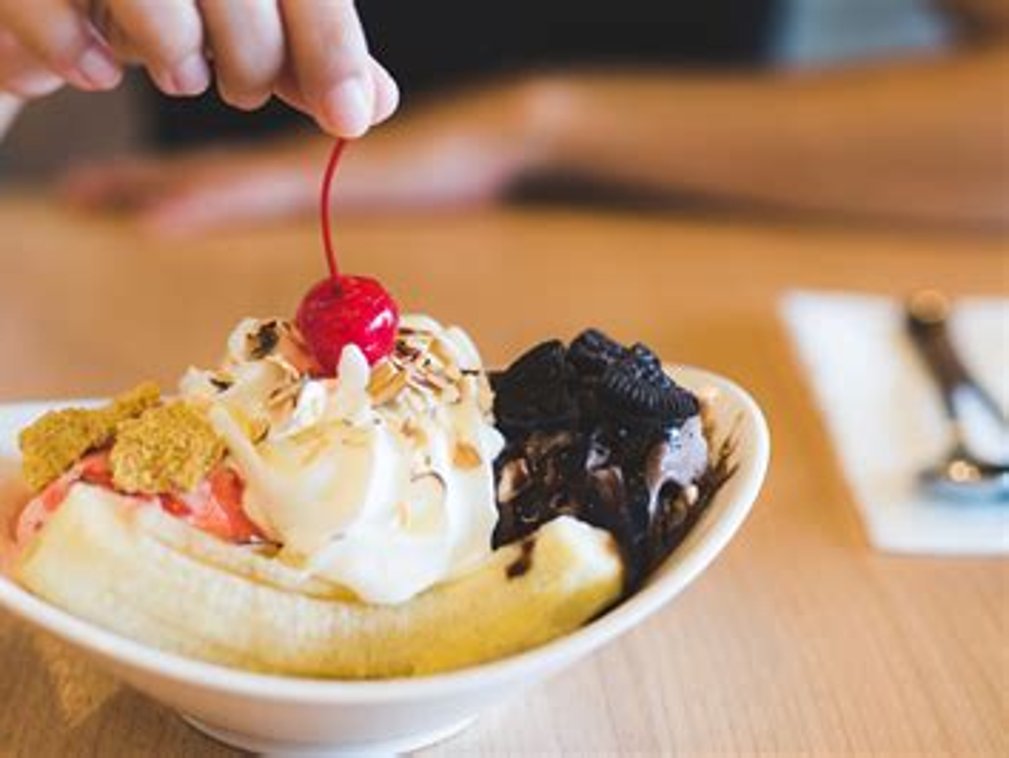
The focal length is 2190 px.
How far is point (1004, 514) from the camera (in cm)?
68.1
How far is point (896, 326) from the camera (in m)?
0.82
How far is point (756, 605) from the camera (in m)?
0.64
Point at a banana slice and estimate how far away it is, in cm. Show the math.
Position in the image: (306, 611)
Edge pixels: (15, 571), (614, 599)
Size in pixels = √((614 − 15)² + (599 − 571)²) = 600 px
True size ≈ 14.5 cm
Distance = focal length × true size / size in pixels = 2190 × 14.5 / 600 = 52.9 cm
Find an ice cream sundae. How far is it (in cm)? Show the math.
Position in the image: (366, 494)
Edge pixels: (12, 528), (719, 465)
Size in pixels = √((719 − 12)² + (528 − 465)²) = 710 px
True size ≈ 17.8 cm
Distance = focal length × true size / size in pixels = 2190 × 17.8 / 710 = 54.9 cm
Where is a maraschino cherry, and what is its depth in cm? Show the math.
Position in the image: (346, 303)
Edge pixels: (334, 146), (337, 369)
Size in pixels = √((337 − 334)² + (369 − 146)²) = 223 px
True size ≈ 5.8 cm
Distance = focal length × true size / size in pixels = 2190 × 5.8 / 223 = 57.0 cm
